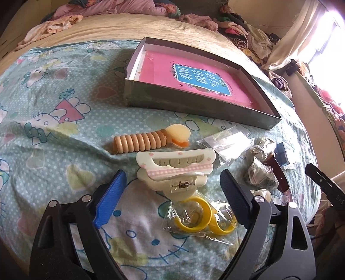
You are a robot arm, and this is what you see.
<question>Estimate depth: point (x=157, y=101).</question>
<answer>About 16.1 centimetres.</answer>
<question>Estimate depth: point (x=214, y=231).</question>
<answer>About 10.3 centimetres.</answer>
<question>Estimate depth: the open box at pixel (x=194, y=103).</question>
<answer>About 16.7 centimetres.</answer>
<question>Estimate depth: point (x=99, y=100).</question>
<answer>About 15.5 centimetres.</answer>
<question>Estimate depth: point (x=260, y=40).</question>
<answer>About 104.1 centimetres.</answer>
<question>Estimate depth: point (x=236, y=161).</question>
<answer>About 16.4 centimetres.</answer>
